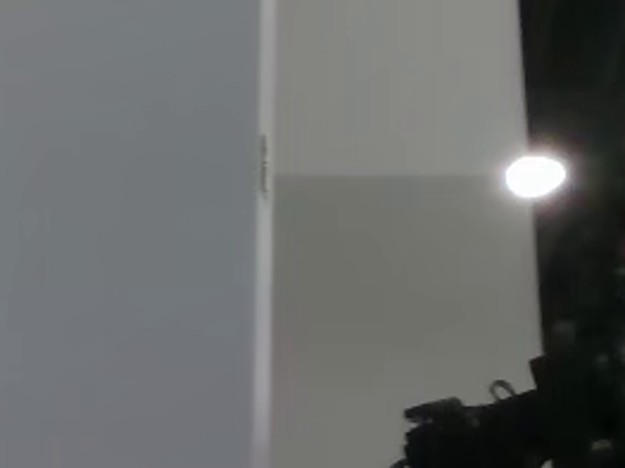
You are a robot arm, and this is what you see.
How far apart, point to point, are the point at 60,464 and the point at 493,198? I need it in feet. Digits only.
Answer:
4.0
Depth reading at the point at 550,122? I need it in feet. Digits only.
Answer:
15.6
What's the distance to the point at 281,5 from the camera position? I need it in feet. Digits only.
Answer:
7.0
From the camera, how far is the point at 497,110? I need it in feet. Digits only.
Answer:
6.7
